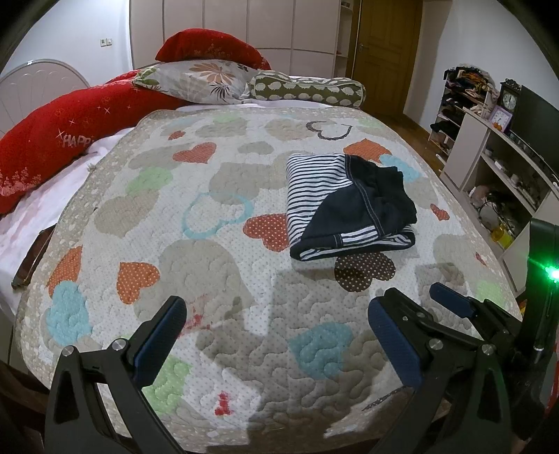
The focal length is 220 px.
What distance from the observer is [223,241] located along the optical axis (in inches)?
9.72

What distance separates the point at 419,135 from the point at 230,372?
302.4 cm

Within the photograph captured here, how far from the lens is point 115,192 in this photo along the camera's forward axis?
0.312 metres

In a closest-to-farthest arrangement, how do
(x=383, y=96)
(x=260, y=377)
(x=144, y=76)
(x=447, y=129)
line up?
(x=260, y=377)
(x=144, y=76)
(x=447, y=129)
(x=383, y=96)

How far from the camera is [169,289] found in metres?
0.203

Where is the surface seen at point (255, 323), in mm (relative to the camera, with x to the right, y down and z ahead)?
(-20, 82, 187)

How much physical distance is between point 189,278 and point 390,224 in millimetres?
232

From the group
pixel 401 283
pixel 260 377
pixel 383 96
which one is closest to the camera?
pixel 260 377

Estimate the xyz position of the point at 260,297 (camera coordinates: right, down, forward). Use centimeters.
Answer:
(-1.7, 6.2, 20.4)

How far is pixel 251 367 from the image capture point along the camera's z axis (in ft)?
0.534

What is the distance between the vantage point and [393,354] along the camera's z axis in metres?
0.074

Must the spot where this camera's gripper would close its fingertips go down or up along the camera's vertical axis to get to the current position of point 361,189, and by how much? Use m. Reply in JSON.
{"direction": "up", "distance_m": 0.090}

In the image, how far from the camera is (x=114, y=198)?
0.301m

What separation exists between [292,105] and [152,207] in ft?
1.858

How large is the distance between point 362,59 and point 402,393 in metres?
3.040

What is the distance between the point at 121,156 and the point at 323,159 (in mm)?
466

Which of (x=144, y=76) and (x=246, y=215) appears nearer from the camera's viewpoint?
(x=246, y=215)

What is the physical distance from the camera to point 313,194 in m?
0.254

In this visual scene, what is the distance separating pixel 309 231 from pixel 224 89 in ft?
2.191

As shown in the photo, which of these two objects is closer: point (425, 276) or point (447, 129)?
point (425, 276)

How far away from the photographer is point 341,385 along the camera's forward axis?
15.3cm

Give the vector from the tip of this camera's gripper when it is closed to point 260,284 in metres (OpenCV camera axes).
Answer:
(-0.017, 0.016, 0.083)

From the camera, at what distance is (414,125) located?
2225 mm

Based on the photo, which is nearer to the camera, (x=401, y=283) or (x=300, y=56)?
(x=401, y=283)

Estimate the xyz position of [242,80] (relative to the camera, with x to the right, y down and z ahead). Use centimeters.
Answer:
(-14.2, -62.9, 70.6)

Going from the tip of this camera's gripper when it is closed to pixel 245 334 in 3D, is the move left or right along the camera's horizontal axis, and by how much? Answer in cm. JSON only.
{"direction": "left", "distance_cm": 2.9}

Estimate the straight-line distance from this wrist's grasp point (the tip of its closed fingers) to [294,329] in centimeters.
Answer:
7.8
